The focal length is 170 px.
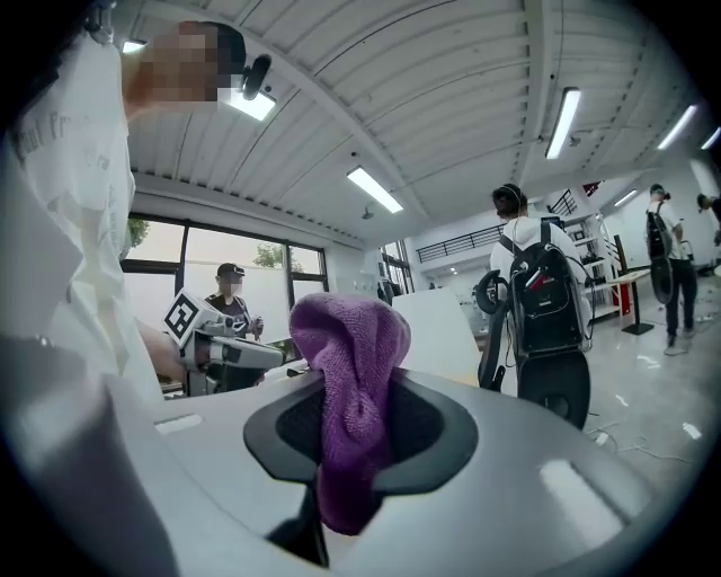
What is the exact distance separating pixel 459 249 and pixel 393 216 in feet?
11.361

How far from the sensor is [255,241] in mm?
2518

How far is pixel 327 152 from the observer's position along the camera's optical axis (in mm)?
1673

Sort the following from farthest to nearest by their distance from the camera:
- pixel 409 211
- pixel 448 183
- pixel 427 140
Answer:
1. pixel 409 211
2. pixel 448 183
3. pixel 427 140

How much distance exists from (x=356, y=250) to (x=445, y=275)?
3880mm

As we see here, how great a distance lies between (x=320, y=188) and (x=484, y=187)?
304.5cm

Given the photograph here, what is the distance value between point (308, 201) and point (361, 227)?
1494 mm

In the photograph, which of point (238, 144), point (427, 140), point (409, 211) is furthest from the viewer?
point (409, 211)

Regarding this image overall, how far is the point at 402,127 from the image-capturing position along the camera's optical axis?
4.766 feet

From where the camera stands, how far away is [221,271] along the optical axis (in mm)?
1020

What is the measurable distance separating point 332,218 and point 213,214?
2043 millimetres

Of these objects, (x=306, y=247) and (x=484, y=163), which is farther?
(x=306, y=247)

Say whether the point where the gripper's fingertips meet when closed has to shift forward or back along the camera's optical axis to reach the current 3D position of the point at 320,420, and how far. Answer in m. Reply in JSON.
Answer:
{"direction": "back", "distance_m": 0.031}

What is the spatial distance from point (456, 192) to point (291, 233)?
320.1cm

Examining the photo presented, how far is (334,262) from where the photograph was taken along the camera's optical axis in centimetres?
361.8

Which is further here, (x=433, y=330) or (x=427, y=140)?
(x=427, y=140)

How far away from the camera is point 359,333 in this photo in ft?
0.293

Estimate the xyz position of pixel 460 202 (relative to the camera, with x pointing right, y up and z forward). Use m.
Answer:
(2.081, 1.753, 3.147)

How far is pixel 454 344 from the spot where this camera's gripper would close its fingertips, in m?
0.256

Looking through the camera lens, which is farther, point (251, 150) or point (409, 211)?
point (409, 211)

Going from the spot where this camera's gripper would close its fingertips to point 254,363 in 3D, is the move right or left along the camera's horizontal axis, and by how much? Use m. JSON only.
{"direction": "left", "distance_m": 0.138}

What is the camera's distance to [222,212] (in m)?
1.893

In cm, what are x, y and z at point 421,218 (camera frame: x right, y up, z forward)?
(135.9, 152.3, 365.5)

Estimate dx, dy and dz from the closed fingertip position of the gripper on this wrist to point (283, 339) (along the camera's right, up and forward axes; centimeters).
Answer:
(-131.1, -87.0, 250.5)

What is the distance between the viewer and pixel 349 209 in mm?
2967

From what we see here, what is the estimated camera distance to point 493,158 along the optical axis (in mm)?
1859

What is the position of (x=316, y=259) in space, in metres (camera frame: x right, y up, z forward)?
(-1.021, 0.539, 3.637)
